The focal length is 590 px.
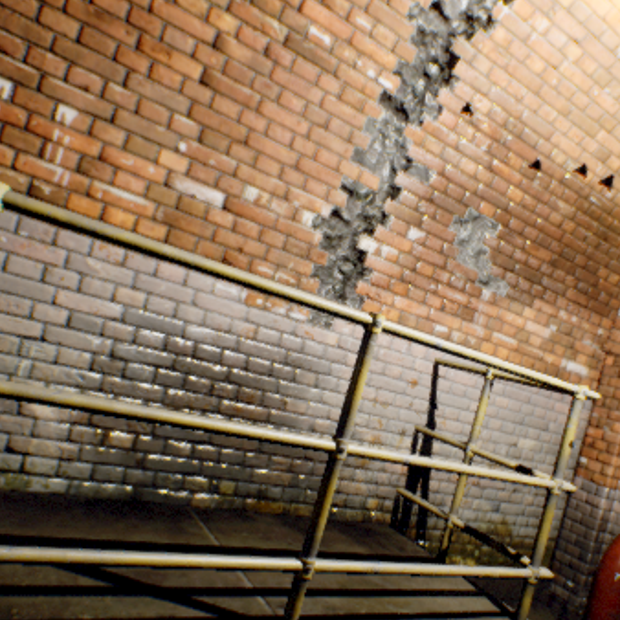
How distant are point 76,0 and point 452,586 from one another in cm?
344

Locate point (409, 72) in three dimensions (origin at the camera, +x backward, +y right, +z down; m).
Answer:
(-3.51, 0.61, -1.39)

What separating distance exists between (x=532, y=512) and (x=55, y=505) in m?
3.61

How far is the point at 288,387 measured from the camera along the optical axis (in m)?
3.68

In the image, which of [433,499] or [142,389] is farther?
[433,499]

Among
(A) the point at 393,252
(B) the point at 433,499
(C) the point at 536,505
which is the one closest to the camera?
(A) the point at 393,252

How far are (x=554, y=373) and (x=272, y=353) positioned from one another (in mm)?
2519

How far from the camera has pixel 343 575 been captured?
2.91 m

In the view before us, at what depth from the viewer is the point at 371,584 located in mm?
2858

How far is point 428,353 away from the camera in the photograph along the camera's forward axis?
4.10 meters

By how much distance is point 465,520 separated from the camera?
4375mm

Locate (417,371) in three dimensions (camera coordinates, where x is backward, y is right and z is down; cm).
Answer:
(-407, 78, 44)

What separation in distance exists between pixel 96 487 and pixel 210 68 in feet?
7.38

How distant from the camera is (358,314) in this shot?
7.30ft

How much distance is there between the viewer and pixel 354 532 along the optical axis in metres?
3.69

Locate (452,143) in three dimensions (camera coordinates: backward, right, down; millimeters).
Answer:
(-3788, 945, -1073)

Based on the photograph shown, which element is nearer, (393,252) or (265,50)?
(265,50)

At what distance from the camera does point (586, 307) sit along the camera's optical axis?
4.69m

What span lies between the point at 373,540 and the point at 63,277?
7.53 feet

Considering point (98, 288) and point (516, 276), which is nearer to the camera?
point (98, 288)

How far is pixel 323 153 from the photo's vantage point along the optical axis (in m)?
3.56

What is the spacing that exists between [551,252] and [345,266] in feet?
5.84

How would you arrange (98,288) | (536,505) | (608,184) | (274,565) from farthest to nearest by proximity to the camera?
(536,505), (98,288), (274,565), (608,184)
